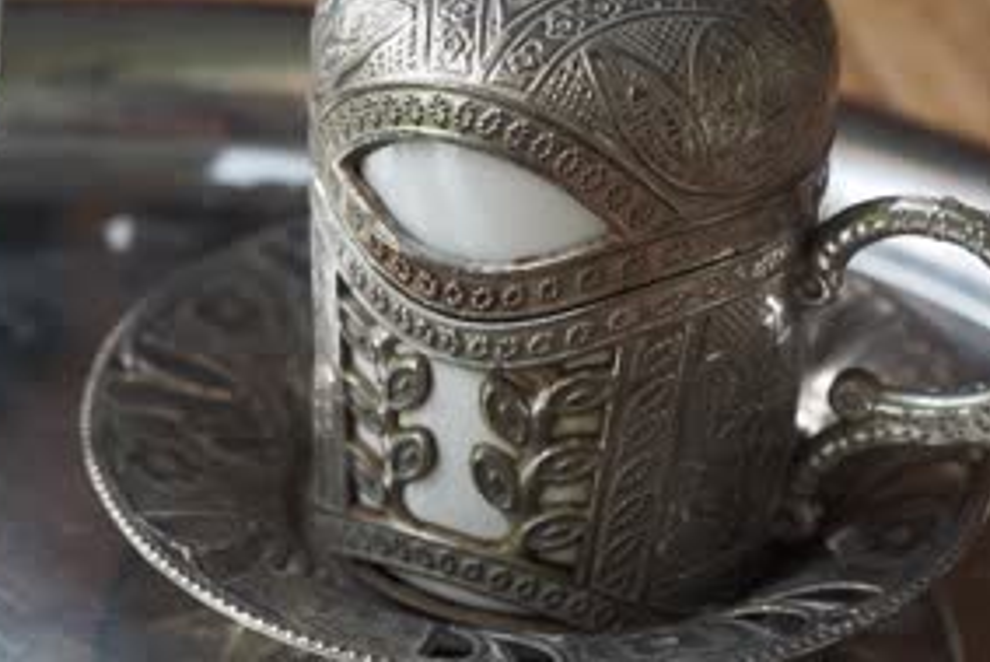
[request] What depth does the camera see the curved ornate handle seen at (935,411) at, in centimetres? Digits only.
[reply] 47.0
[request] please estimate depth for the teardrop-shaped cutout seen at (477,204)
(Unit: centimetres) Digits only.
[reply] 44.2
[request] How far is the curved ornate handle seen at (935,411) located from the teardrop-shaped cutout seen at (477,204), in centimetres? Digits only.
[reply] 6.6
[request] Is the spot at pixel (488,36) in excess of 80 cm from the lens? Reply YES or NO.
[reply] NO.
